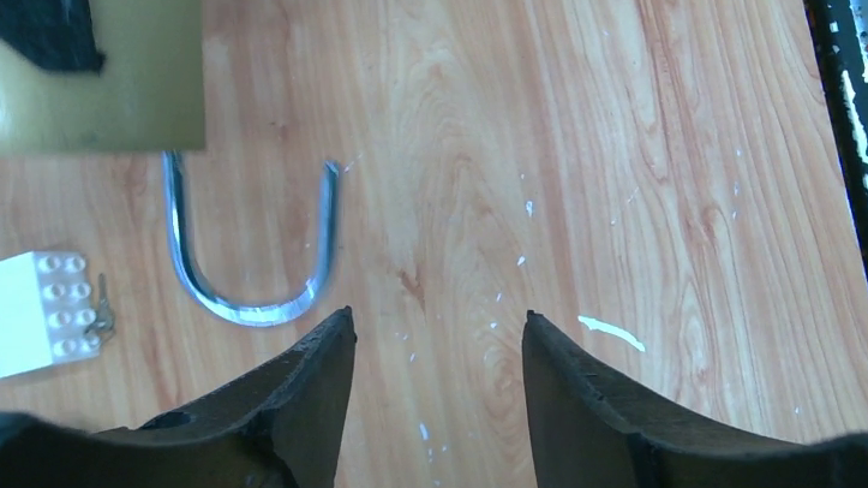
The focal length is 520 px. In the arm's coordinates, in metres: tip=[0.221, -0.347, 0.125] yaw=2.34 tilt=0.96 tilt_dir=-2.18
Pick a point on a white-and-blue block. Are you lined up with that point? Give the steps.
White-and-blue block: pixel (25, 310)
Going straight down, the gripper lands at: (500, 305)
Offset right in the picture: about -0.256 m
Offset up in the picture: about -0.007 m
Picture right, in the arm's axes = (cos(yaw), sin(yaw)) = (cos(2.34), sin(2.34)) = (-0.696, 0.718)
Picture up, in the arm's axes = (-sin(yaw), cos(yaw)) = (-0.718, -0.696)
Move = offset right * picture right + offset up * picture up = -0.256 * (-0.696, 0.718) + (-0.007) * (-0.718, -0.696) = (0.183, -0.179) m
Target = tip + move = (0.221, -0.347) + (0.183, -0.179) = (0.404, -0.526) m
Length of the move = sqrt(0.183^2 + (-0.179)^2) = 0.256 m
Lined up (within 0.02 m)? 0.256 >= 0.02, so no
